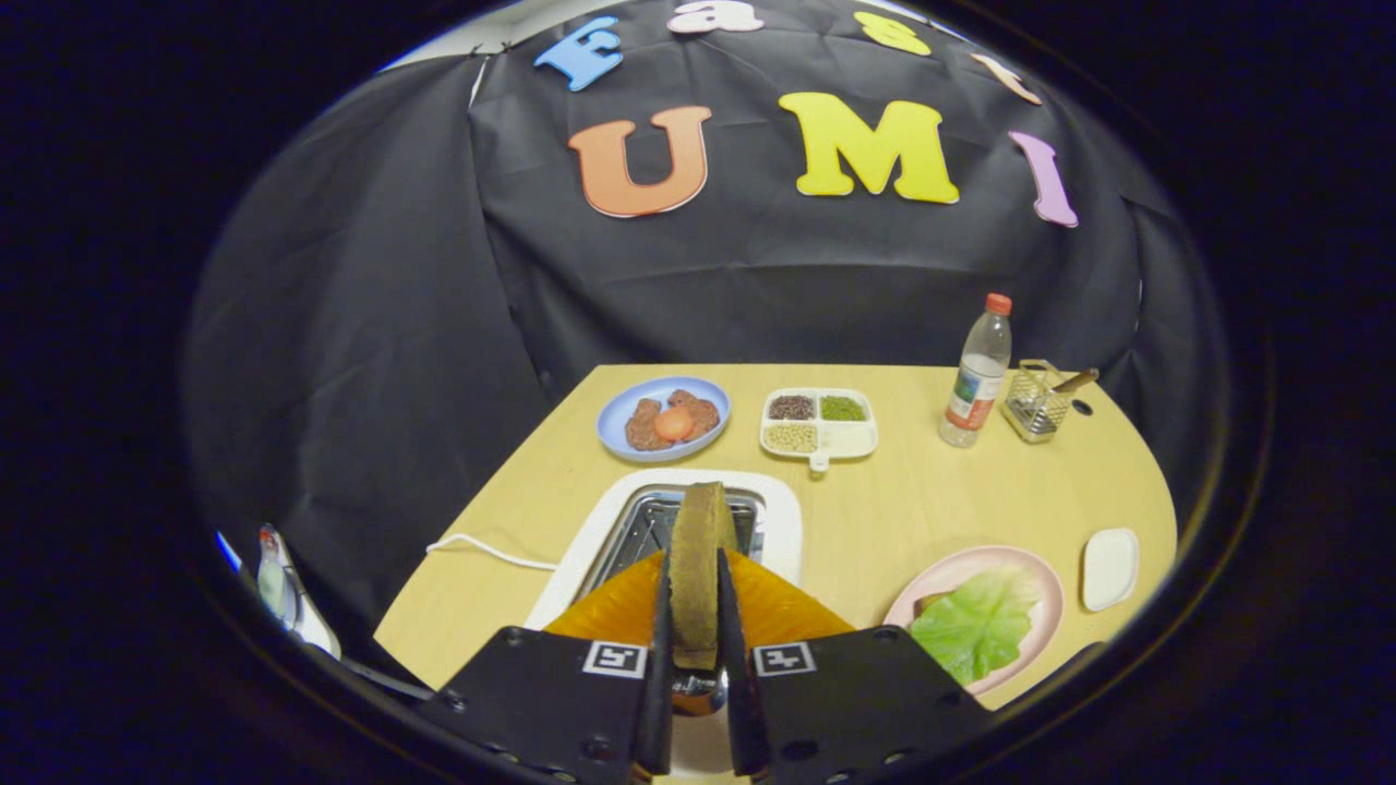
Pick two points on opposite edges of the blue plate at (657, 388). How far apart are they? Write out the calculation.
True size ≈ 20.4 cm
Edge pixels: (603, 442), (727, 396)
Size in pixels = √((727 − 603)² + (442 − 396)²) = 132 px
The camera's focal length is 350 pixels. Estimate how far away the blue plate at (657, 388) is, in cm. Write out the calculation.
Depth = focal length × true size / size in pixels = 350 × 20.4 / 132 = 54.1 cm
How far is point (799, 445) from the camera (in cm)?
44.0
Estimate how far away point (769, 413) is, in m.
0.509
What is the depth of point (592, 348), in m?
0.822
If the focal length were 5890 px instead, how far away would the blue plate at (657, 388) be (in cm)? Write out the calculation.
Depth = focal length × true size / size in pixels = 5890 × 20.4 / 132 = 910.3 cm
